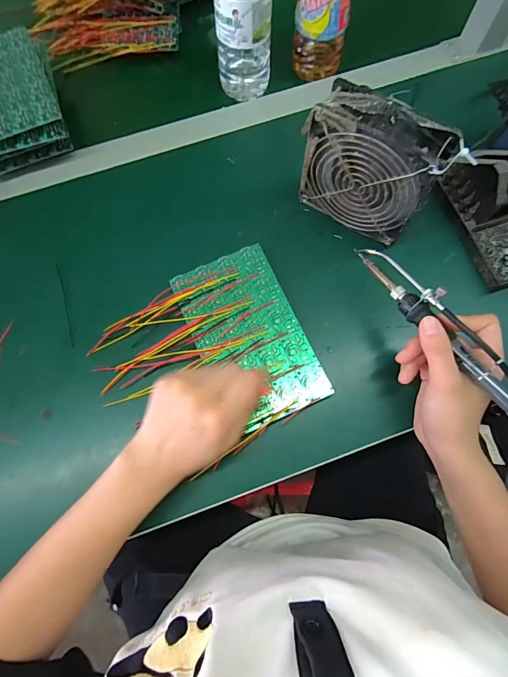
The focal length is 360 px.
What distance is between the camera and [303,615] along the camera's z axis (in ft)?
0.686

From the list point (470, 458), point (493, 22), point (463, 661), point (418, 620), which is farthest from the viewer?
point (493, 22)

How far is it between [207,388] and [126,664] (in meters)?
0.177

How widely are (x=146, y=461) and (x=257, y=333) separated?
154 millimetres

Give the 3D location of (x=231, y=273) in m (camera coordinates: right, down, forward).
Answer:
(-0.023, -0.068, 0.374)

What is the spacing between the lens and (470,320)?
0.301 m

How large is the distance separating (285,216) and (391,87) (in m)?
0.239

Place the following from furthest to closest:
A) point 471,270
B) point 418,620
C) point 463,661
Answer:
point 471,270
point 418,620
point 463,661

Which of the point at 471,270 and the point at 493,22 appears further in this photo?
the point at 493,22

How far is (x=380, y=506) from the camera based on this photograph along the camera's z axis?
1.769ft

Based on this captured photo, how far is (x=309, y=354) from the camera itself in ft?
1.146

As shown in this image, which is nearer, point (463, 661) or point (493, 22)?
point (463, 661)

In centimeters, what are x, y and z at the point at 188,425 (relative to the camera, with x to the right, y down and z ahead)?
(-4.8, 6.4, 26.3)

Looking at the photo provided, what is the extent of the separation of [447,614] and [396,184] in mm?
317

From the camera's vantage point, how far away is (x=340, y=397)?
356 millimetres

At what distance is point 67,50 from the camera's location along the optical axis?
481mm

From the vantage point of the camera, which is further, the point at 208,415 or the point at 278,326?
the point at 278,326

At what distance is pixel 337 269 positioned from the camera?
39.3 centimetres

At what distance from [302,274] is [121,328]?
7.88 inches

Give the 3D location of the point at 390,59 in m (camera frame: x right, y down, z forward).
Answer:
(0.181, -0.370, 0.476)

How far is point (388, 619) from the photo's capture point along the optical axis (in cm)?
20.1

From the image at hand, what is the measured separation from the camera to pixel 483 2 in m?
0.439

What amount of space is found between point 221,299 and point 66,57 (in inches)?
16.41
